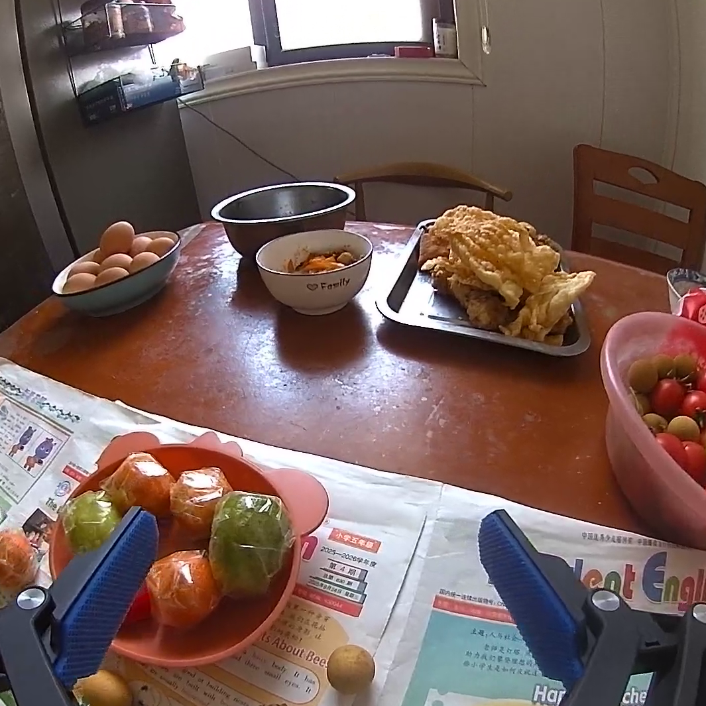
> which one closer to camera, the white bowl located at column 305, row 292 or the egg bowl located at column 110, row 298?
the white bowl
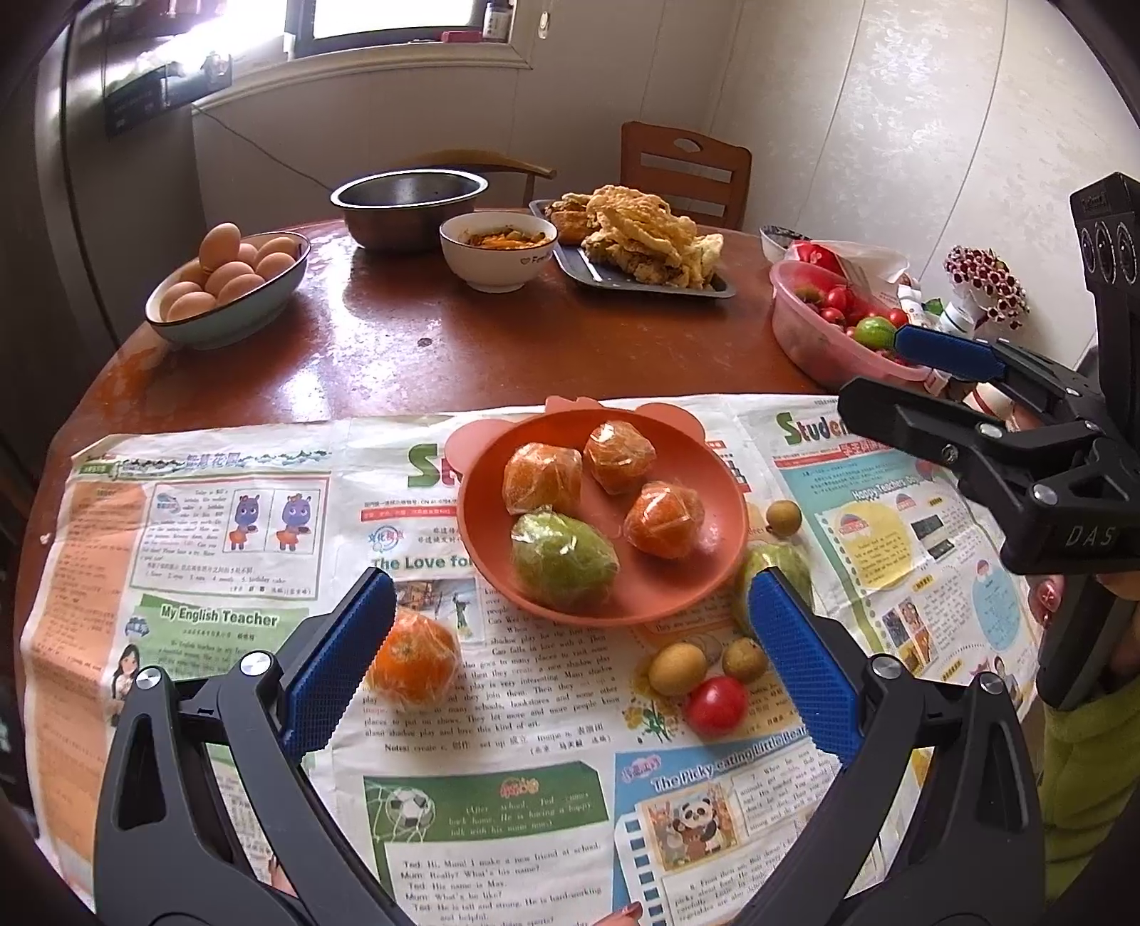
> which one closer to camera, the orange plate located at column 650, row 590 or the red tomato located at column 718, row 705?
the red tomato
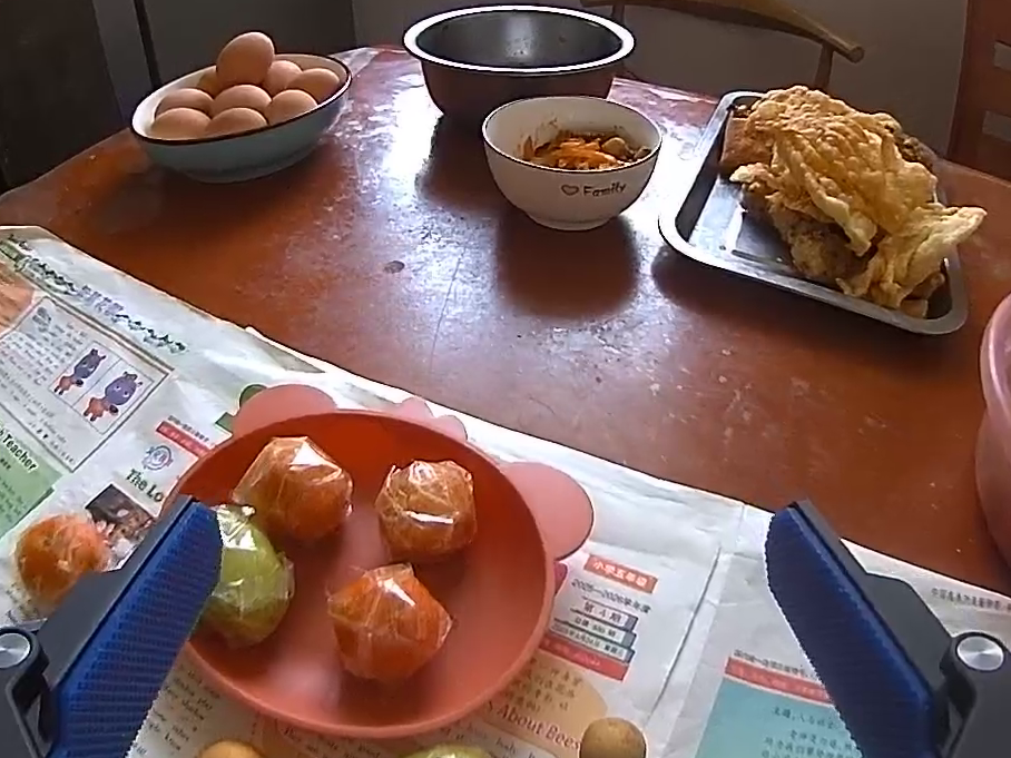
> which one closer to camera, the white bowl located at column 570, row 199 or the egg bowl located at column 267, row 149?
the white bowl
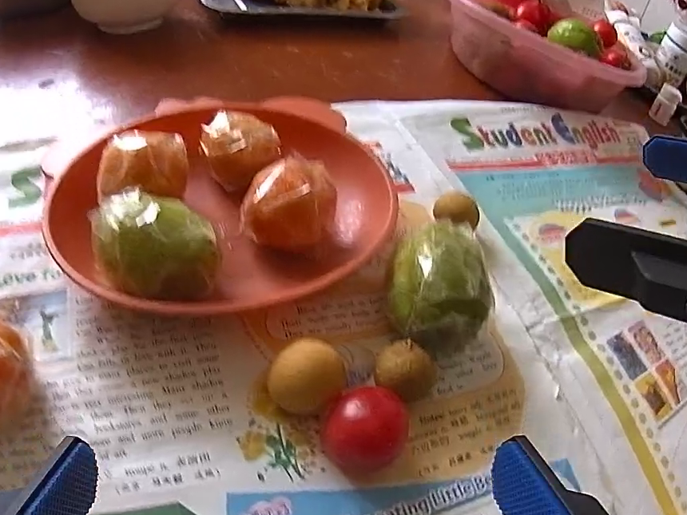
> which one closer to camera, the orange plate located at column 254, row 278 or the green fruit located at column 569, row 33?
the orange plate
